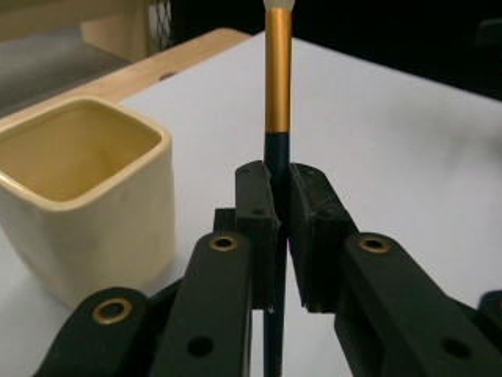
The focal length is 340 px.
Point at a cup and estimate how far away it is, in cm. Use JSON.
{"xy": [71, 168], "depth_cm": 23.1}
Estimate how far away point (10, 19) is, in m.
1.330
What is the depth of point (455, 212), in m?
0.338
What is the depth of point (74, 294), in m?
0.199
